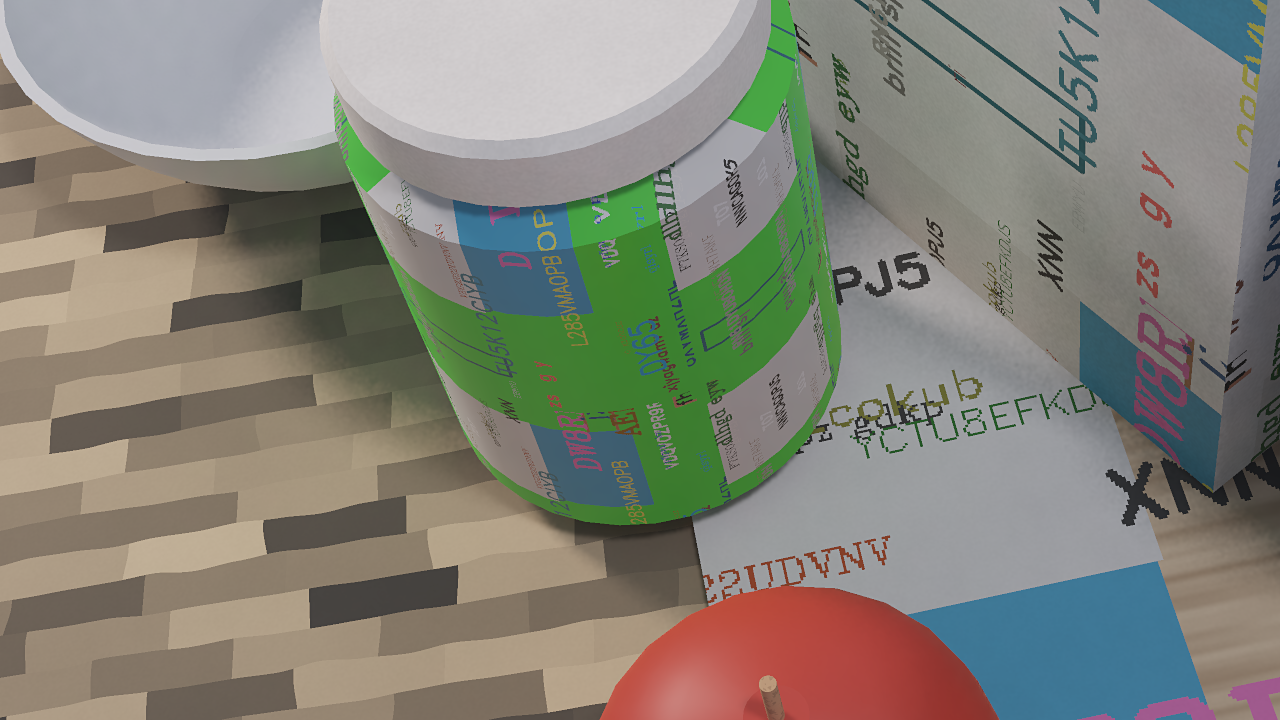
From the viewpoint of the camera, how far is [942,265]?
40.4 cm

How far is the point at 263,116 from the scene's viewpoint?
1.508 feet

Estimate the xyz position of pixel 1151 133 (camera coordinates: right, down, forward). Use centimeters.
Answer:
(7.8, -3.5, 30.9)

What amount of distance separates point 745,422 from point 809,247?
34mm

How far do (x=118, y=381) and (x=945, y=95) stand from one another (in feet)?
0.607

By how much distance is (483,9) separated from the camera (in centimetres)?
31.3

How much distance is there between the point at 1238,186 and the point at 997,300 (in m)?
0.098

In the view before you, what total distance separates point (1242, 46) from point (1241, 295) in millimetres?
55

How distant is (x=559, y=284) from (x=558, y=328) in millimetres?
12

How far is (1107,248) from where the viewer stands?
343mm

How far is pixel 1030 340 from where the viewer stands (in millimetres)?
391

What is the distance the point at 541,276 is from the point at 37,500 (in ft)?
0.496

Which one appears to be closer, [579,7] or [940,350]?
[579,7]

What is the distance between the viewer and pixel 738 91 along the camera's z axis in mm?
309

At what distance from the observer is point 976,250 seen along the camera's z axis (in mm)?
387

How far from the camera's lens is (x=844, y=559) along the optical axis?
37.1cm

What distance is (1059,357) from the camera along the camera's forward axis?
38.4 cm

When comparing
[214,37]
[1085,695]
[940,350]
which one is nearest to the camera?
[1085,695]

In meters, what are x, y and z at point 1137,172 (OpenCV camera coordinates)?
(0.078, -0.030, 0.319)

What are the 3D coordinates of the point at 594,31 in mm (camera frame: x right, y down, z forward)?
(-7, -50, 306)

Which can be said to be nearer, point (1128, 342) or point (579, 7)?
point (579, 7)

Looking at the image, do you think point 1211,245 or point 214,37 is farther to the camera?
point 214,37

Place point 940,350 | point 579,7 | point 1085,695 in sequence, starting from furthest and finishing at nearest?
point 940,350, point 1085,695, point 579,7
